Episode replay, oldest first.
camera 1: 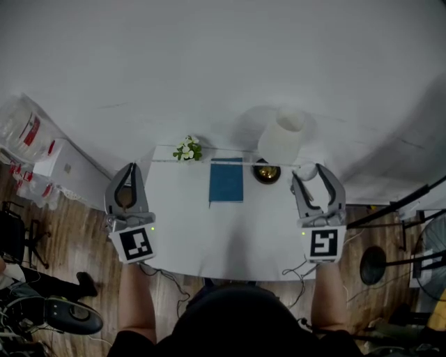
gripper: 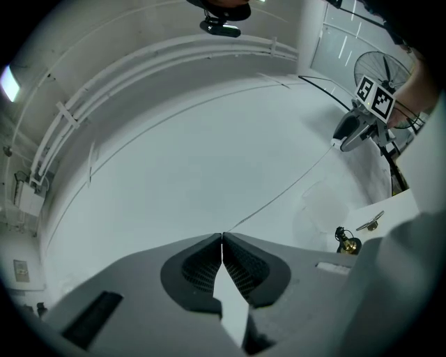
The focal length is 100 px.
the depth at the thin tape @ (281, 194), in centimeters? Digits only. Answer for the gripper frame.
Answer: 50.9
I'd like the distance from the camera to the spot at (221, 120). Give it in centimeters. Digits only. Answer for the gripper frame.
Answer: 76.4
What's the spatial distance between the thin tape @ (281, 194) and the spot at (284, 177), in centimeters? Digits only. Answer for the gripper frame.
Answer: 10.1
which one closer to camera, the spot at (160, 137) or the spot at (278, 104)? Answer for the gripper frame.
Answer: spot at (160, 137)
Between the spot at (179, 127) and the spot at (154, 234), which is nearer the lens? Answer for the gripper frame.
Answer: spot at (154, 234)
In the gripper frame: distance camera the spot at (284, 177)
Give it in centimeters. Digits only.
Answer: 54.5
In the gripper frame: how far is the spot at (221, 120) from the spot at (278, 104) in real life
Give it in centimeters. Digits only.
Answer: 65.8
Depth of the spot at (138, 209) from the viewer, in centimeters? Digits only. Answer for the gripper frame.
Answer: 50.1
